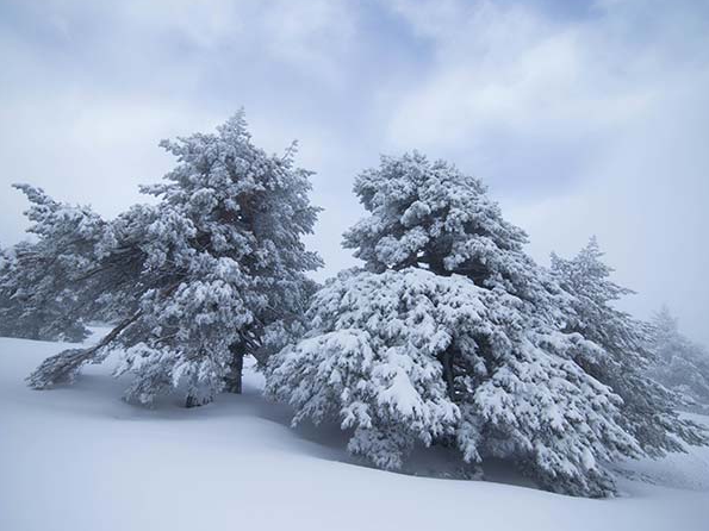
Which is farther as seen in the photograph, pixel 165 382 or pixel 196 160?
pixel 196 160

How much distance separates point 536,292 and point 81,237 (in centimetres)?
1087

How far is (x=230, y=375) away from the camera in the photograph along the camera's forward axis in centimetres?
1105

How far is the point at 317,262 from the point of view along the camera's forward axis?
1205 centimetres

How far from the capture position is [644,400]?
10410mm

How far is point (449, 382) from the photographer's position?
8.05 m

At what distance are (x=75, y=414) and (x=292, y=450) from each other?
13.0ft

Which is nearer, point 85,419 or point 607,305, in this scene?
point 85,419

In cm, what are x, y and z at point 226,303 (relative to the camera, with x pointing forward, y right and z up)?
(802, -297, -88)

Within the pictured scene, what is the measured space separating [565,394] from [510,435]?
1469 mm

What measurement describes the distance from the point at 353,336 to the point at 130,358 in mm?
4945

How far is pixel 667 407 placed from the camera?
10730mm

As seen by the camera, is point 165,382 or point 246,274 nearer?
point 165,382

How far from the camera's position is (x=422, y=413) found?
608 cm

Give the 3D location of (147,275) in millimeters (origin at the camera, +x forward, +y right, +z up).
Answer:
(9170, -5519, -269)

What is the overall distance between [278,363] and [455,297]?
4.88 m

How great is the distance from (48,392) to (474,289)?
388 inches

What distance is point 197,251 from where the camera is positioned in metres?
9.18

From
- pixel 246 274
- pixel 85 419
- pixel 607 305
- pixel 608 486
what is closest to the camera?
pixel 85 419

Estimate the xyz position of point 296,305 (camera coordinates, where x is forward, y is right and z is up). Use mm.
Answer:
(10625, -1803, -1236)

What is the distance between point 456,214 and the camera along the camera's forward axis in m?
9.07

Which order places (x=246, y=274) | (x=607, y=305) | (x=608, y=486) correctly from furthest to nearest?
(x=607, y=305) → (x=246, y=274) → (x=608, y=486)

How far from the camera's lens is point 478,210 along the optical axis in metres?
9.20
